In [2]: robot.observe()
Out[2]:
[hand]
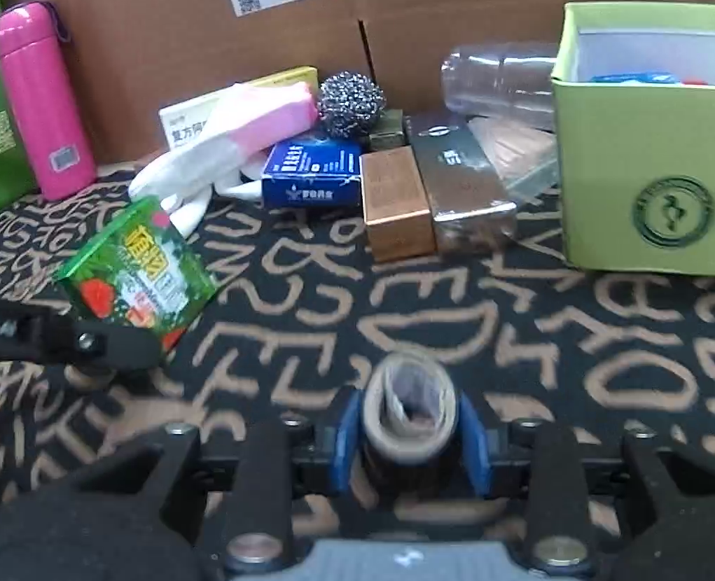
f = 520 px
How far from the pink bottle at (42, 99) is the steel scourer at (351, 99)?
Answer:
314 millimeters
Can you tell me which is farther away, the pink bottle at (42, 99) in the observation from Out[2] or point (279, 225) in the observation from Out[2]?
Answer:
the pink bottle at (42, 99) in the observation from Out[2]
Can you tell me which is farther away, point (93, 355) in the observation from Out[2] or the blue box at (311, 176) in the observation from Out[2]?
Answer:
the blue box at (311, 176) in the observation from Out[2]
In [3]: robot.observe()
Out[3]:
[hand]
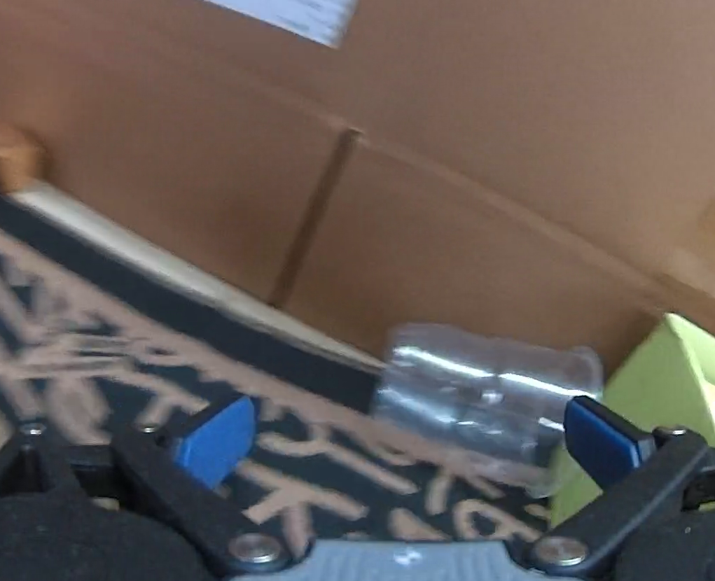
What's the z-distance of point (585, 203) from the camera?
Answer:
183 millimeters
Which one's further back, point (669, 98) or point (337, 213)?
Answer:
point (337, 213)
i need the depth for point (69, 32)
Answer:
180 millimeters
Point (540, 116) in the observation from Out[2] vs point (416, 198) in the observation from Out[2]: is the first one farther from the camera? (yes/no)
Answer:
yes
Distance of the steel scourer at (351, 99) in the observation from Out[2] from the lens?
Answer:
327 millimeters
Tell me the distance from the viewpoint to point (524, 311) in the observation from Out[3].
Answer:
210 millimeters
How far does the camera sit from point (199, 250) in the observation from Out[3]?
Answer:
222 millimeters
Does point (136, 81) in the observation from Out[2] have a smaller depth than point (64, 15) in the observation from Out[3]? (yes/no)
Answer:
no
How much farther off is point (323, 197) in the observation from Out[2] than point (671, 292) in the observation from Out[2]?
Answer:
98 millimeters
